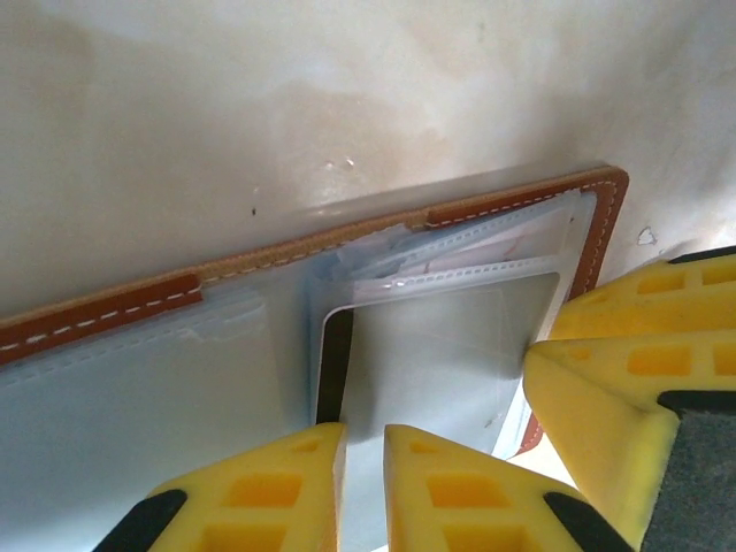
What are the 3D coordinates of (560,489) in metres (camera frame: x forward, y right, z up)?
(0.065, 0.029, -0.030)

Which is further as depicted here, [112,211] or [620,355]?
[620,355]

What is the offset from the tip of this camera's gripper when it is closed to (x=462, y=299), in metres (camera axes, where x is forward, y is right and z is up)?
(0.003, 0.021, 0.030)

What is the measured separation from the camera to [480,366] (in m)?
0.111

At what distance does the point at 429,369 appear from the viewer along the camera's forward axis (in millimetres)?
103

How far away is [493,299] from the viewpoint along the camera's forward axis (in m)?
0.102

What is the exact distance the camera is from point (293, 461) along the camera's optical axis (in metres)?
0.073

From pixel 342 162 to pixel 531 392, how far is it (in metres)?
0.071

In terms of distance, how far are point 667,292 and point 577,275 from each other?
0.067ft

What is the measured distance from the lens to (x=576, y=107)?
93 millimetres

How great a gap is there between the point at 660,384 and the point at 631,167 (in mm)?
62

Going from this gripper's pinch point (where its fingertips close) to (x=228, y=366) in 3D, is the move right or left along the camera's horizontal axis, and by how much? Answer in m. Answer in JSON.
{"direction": "left", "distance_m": 0.025}

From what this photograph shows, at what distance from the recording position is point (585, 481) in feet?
0.292

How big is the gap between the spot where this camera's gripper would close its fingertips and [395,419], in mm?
14

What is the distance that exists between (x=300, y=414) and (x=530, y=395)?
55 millimetres

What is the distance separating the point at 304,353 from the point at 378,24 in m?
0.059

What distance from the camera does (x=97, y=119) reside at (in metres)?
0.056

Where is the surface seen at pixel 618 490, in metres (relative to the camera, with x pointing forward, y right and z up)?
(0.079, 0.046, -0.037)

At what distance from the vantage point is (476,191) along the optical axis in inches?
3.63

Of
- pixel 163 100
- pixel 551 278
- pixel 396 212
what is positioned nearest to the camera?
pixel 163 100

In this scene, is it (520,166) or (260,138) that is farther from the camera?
(520,166)

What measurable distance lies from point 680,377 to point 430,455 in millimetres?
44

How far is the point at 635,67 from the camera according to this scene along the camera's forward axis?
9.5 cm

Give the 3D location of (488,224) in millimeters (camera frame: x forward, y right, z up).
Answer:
(90, 26, 11)

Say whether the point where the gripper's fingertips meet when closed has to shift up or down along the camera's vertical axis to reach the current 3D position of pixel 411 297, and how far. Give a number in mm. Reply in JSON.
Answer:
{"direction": "up", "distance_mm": 31}

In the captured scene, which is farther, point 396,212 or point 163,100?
point 396,212

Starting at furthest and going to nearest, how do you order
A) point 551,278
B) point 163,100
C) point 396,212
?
point 551,278
point 396,212
point 163,100
